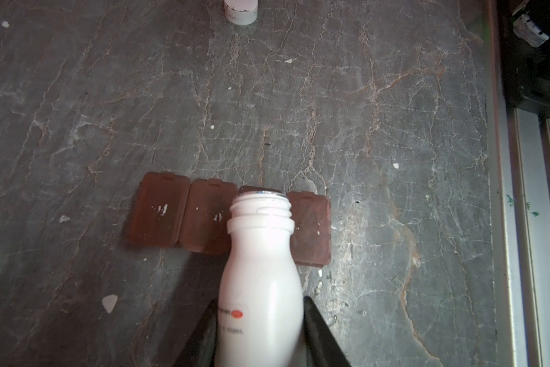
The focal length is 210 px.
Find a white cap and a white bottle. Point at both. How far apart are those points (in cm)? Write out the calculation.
White cap: at (248, 13), depth ≈ 20.0 cm
White bottle: at (261, 313), depth ≈ 7.1 cm
Difference in the image plane ≈ 19.2 cm
Depth difference = 20.0 - 7.1 = 12.9 cm
Straight-line distance = √(difference in the image plane² + depth difference²) = √(19.2² + 12.9²) = 23.1 cm
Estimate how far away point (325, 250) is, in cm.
12.2
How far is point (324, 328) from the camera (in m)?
0.07
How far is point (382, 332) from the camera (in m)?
0.13
